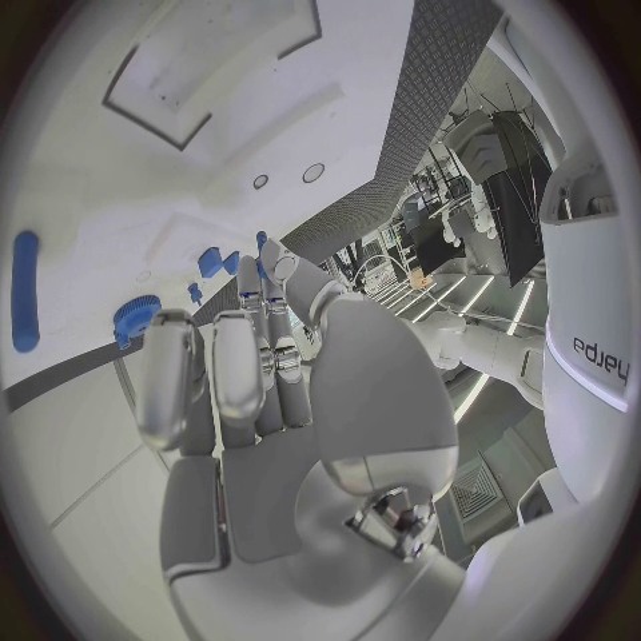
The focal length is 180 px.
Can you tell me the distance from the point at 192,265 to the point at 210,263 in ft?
0.091

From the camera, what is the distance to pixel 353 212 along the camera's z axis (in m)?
0.326

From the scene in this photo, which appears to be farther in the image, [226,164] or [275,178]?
[275,178]

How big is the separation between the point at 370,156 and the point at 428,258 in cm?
285.3

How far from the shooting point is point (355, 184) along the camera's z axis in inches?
8.32

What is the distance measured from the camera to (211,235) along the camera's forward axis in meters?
0.145

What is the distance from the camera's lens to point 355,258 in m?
0.768

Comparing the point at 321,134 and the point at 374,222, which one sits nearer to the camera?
the point at 321,134

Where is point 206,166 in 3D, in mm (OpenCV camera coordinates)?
(-62, -72, 80)

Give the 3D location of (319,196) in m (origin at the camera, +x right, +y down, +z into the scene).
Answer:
(0.007, -0.115, 0.194)

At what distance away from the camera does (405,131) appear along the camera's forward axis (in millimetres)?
143

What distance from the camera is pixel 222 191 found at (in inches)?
4.20

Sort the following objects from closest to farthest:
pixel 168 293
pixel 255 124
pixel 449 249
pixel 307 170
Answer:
1. pixel 255 124
2. pixel 307 170
3. pixel 168 293
4. pixel 449 249

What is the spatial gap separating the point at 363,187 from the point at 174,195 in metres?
0.244

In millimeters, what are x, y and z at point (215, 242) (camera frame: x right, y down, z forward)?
(-97, -61, 158)

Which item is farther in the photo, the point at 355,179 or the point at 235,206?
the point at 355,179

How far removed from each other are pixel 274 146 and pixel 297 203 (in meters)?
0.087

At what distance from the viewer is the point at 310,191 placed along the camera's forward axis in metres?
0.173

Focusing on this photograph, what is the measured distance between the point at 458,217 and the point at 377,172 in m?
2.273

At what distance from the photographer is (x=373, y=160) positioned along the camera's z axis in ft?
0.566

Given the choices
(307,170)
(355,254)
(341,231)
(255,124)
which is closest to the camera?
(255,124)

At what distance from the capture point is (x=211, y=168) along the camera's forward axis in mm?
84

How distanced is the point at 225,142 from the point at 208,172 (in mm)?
20
